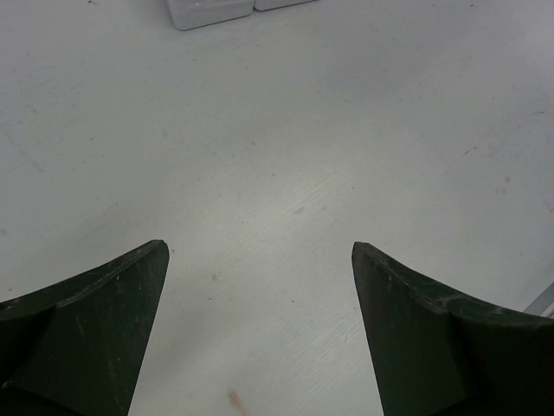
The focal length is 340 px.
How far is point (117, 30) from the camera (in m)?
0.36
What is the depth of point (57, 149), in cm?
32.4
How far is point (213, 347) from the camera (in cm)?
29.4
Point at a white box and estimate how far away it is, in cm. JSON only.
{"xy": [189, 13], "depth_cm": 35.3}
